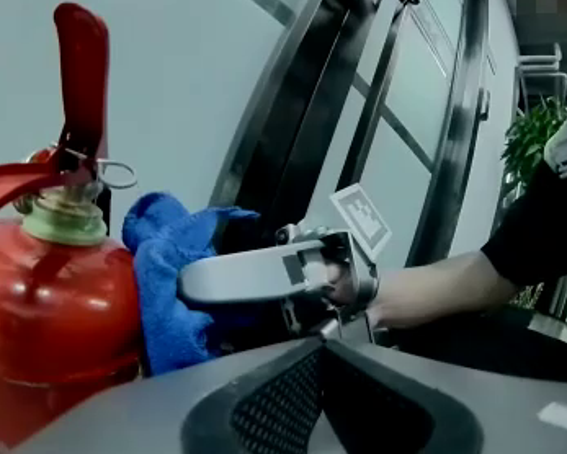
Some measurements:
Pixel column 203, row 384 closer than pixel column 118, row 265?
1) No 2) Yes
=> 2
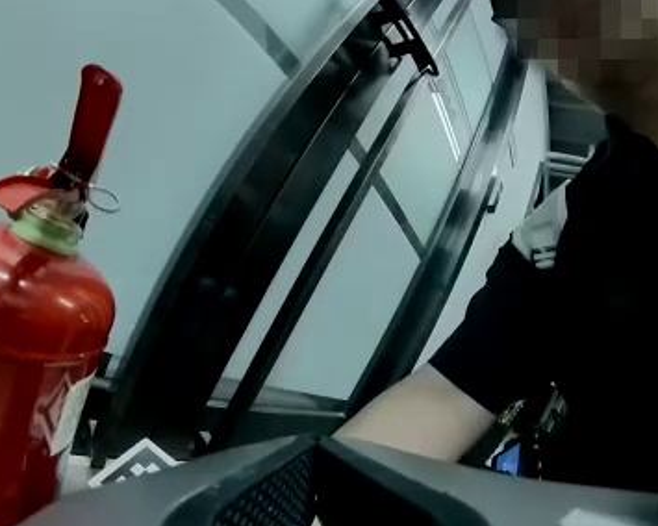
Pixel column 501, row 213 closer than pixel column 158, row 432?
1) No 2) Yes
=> 1
